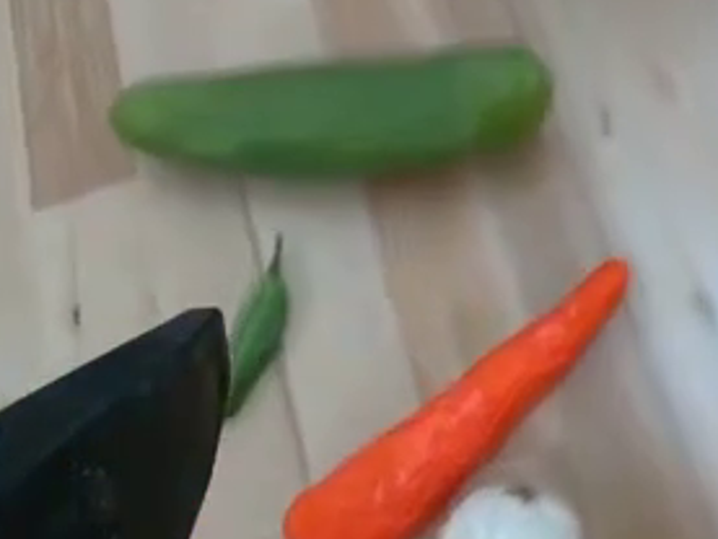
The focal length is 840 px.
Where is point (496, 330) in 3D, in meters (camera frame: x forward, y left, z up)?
(0.294, -0.048, -0.021)

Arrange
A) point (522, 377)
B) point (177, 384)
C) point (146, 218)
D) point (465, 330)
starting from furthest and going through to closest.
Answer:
1. point (146, 218)
2. point (465, 330)
3. point (522, 377)
4. point (177, 384)

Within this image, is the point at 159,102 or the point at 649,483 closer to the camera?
the point at 649,483

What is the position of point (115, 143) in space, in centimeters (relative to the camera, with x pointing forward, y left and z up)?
(35.3, 9.9, 5.2)

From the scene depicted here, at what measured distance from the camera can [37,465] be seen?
6.9cm

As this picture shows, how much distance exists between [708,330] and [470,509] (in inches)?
3.92

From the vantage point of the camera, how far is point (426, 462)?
0.26 m

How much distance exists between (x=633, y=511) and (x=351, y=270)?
12.6 centimetres

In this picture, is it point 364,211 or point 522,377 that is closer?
point 522,377

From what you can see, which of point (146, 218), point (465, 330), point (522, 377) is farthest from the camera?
point (146, 218)

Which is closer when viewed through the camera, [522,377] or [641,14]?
[522,377]

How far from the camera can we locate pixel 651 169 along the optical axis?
11.56 inches

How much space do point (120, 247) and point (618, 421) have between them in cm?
19.7

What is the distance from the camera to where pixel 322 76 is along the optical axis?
11.72 inches

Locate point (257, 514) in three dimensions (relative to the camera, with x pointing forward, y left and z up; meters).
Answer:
(0.299, 0.034, -0.083)

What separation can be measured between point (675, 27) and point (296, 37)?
15.0 centimetres

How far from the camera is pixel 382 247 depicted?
0.31 metres

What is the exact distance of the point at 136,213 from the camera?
341 mm

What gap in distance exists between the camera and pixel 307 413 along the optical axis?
0.30 metres

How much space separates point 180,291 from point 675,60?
0.672 feet

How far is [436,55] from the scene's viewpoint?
288 mm

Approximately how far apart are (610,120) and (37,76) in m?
0.24

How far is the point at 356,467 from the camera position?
265 millimetres
